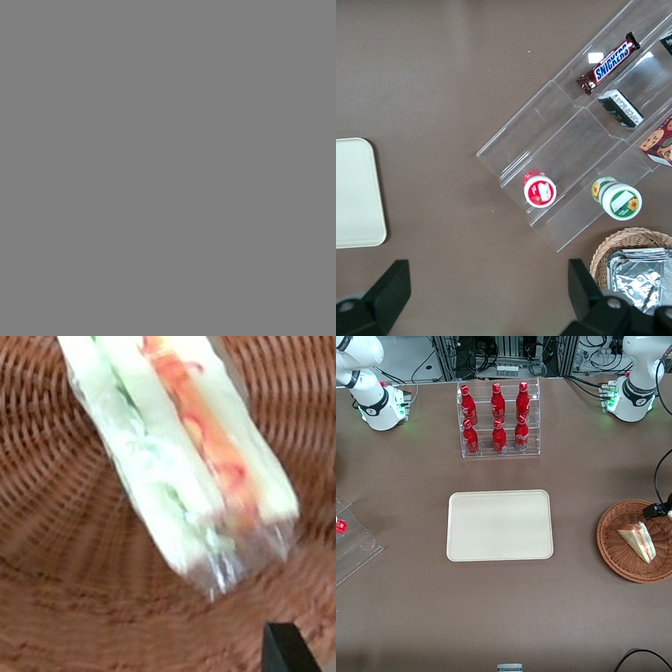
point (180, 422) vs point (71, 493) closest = point (180, 422)
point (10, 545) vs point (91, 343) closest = point (91, 343)
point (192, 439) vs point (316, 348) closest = point (192, 439)
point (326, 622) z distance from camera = 31.3 centimetres
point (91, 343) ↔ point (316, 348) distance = 11.8 centimetres
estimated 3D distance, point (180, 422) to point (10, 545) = 14.7 centimetres
